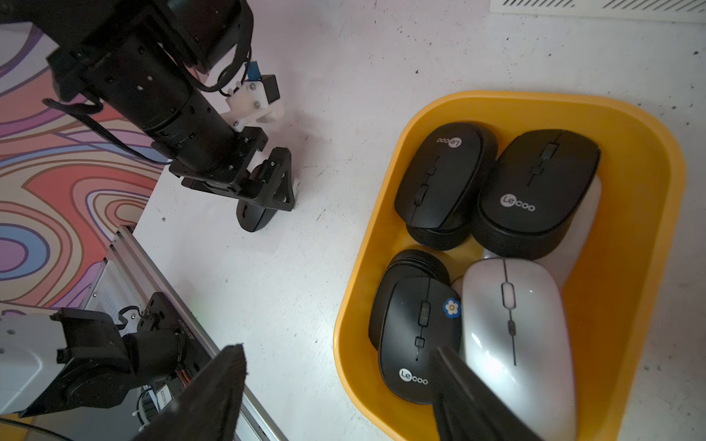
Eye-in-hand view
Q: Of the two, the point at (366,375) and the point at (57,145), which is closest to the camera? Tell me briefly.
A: Going with the point at (366,375).
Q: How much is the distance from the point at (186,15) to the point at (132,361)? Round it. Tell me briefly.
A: Close to 0.35 m.
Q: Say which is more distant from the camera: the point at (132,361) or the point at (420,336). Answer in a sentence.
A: The farther one is the point at (132,361).
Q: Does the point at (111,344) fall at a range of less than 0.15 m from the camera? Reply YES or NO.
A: NO
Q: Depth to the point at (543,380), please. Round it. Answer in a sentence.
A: It's 0.14 m away.
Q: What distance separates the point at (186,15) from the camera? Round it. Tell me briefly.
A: Looks like 0.18 m.
